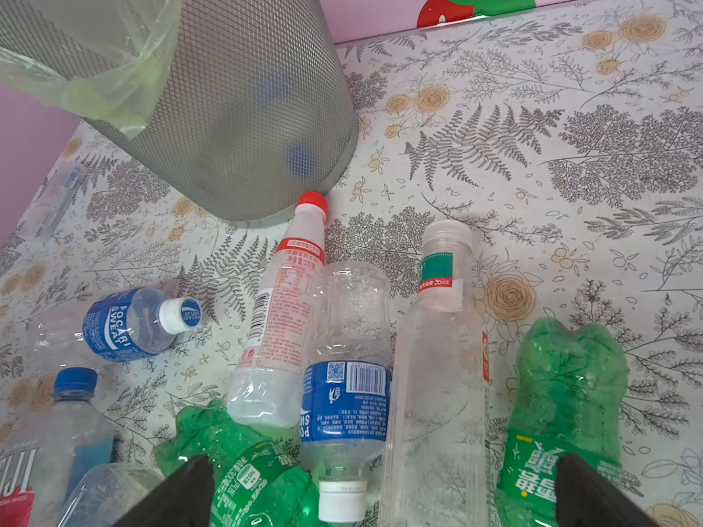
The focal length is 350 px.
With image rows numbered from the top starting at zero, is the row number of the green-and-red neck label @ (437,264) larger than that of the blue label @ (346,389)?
no
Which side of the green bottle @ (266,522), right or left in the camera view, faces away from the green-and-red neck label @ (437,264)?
left
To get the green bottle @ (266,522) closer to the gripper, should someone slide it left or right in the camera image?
right
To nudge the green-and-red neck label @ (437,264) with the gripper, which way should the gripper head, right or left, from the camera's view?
right
